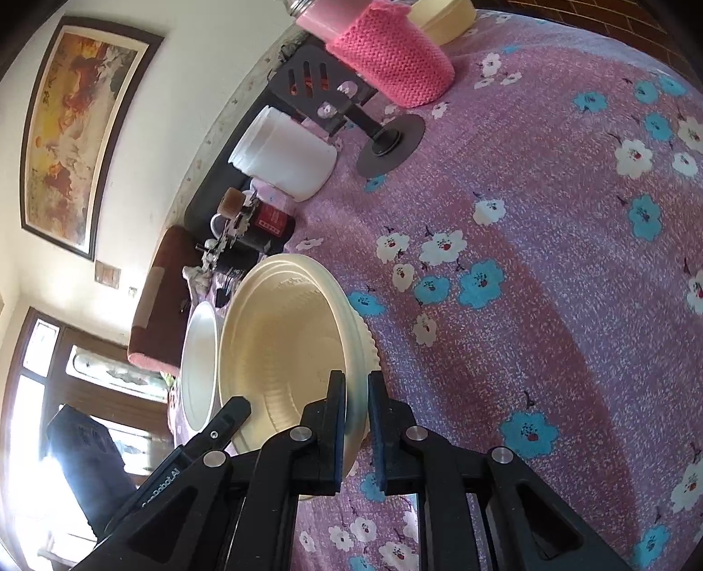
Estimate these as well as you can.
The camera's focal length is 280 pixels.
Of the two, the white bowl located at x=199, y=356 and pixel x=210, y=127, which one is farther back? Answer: pixel x=210, y=127
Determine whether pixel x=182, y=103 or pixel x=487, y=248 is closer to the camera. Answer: pixel x=487, y=248
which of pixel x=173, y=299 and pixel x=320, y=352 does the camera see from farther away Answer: pixel x=173, y=299
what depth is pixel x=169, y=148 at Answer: 50.7 inches
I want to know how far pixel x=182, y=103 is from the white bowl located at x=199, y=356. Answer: 61.8 inches
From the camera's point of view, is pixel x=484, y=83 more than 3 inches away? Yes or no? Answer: yes
